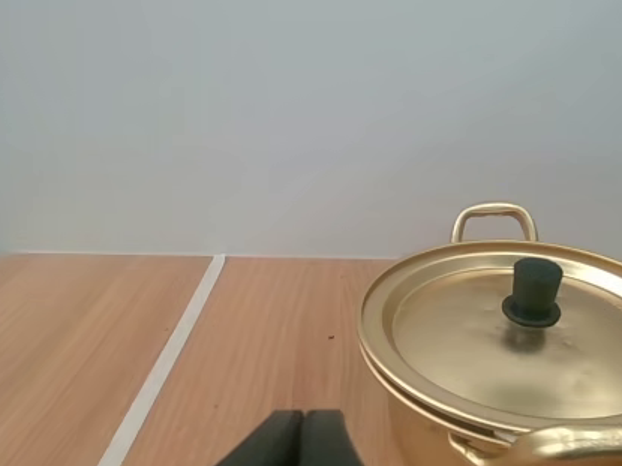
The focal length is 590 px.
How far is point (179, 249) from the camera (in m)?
0.505
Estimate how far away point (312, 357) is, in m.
0.384
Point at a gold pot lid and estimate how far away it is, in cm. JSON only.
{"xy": [475, 339], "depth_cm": 27.3}
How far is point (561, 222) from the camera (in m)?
0.479
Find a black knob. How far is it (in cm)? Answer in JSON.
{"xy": [529, 306], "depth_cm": 27.7}
